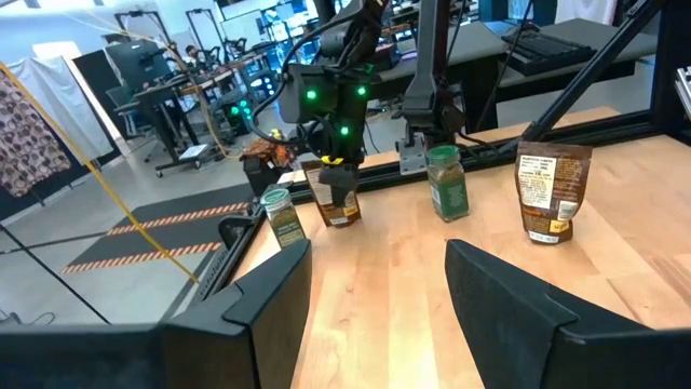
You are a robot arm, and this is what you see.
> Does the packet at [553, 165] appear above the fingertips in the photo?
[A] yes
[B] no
A
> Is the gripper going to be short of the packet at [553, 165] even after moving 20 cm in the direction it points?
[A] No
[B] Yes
B
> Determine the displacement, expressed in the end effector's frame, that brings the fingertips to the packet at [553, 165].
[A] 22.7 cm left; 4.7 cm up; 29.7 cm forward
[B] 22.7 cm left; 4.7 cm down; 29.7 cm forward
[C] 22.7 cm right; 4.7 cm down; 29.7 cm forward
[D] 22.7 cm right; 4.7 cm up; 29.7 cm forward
C
